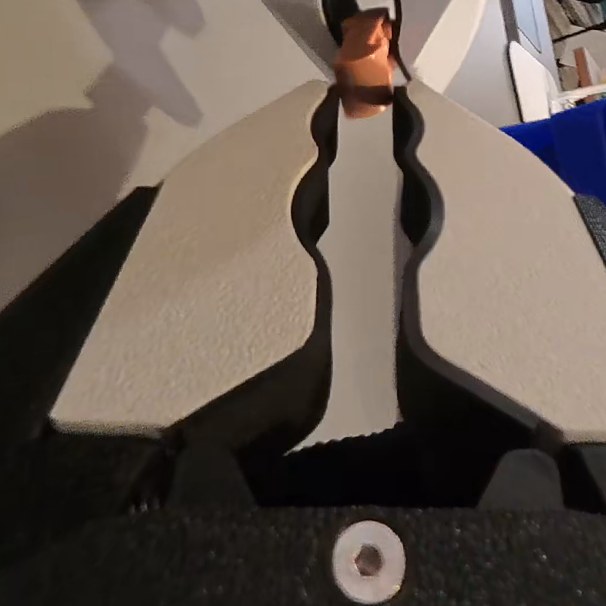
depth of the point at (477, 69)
Around 17.0 in
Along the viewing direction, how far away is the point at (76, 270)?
Around 3.4 in
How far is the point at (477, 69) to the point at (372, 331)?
Around 10.5 in
